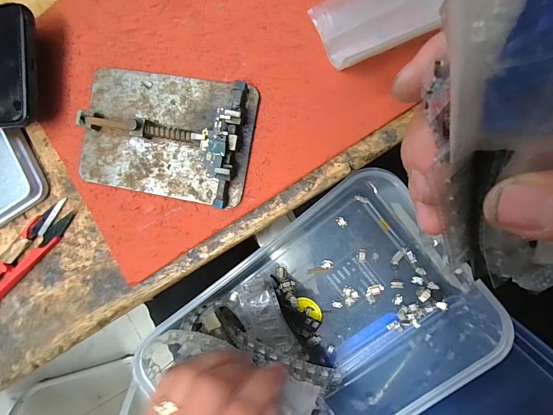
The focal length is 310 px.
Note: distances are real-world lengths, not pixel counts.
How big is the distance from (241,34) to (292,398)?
29.3cm

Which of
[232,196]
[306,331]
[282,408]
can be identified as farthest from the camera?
[306,331]

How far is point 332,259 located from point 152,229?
0.563 ft

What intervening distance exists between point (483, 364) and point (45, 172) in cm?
34.2

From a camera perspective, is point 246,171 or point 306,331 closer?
point 246,171

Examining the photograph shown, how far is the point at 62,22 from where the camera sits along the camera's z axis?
0.219 m

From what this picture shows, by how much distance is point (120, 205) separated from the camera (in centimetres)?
21.5

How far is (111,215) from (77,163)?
4.5 centimetres

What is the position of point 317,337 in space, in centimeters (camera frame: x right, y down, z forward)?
(4.0, 12.6, 30.8)

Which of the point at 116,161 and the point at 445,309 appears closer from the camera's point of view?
the point at 116,161

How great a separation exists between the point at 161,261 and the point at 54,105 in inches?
5.23

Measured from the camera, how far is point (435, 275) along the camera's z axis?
0.293m

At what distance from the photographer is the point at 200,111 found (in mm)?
206

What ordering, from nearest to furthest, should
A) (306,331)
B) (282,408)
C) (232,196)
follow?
(232,196) < (282,408) < (306,331)

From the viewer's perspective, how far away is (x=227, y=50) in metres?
0.207

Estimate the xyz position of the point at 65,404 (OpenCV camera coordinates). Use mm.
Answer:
(-681, 634, 996)

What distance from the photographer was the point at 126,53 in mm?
214

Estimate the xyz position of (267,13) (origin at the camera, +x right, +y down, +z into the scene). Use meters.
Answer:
(-0.006, -0.125, 0.203)

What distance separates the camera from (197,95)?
0.675 feet

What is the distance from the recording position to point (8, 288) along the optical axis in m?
0.230

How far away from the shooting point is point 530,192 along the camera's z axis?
0.316 feet

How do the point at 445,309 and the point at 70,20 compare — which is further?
the point at 445,309

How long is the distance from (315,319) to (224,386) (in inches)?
5.49
